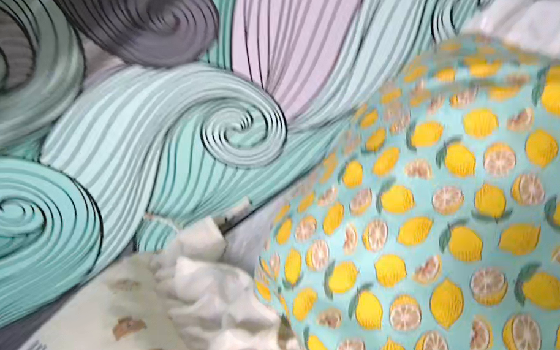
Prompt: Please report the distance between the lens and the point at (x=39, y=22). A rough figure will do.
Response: 44 cm

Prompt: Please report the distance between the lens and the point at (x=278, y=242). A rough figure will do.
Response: 32 cm

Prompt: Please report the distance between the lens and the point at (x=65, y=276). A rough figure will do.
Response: 63 cm

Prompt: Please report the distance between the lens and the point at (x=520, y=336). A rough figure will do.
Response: 20 cm

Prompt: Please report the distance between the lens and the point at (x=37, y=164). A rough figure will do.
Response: 53 cm

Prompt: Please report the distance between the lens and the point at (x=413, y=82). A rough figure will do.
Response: 33 cm

